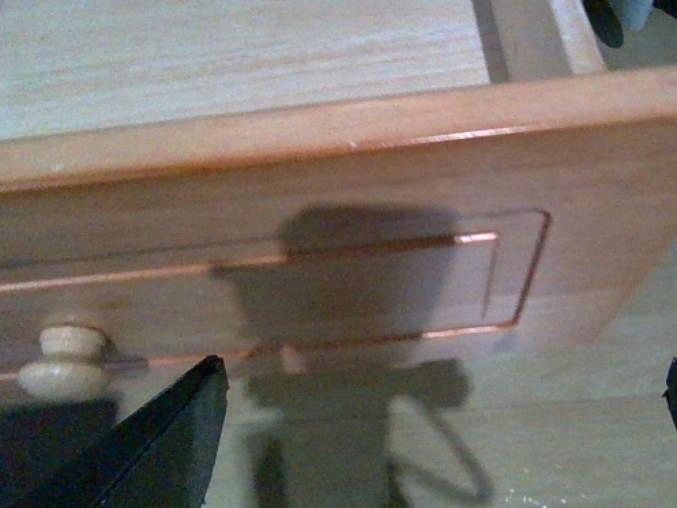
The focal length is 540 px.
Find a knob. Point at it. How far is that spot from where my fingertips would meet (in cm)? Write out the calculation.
Where the fingertips would meet: pixel (442, 377), depth: about 10.0 cm
Knob: pixel (66, 358), depth: about 16.3 cm
Ahead = object depth - fingertip depth = 16.3 - 10.0 = 6.3 cm
Right of the fingertips: about -10.9 cm
Down from the fingertips: about 0.9 cm
Total distance = sqrt(ahead^2 + right^2 + down^2) = sqrt(6.3^2 + (-10.9)^2 + 0.9^2) = 12.6 cm
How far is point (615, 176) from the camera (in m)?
0.126
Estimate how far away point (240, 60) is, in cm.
27.8
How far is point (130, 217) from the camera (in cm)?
12.2
